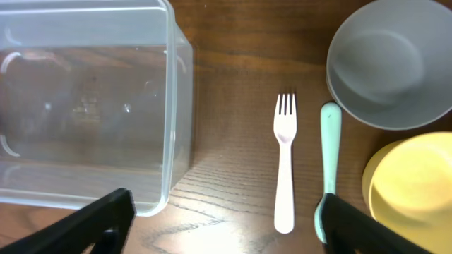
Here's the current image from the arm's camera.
Input: so is the container at pixel x=96, y=55 left of the tool tip or what
Output: Yes.
Input: Does the white fork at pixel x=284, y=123 lie left or right of the jaws?
Output: Right.
Input: Along the approach axis only, how far from the fingertips to the container at pixel x=96, y=55? No need to be exact.
Output: 9 inches.
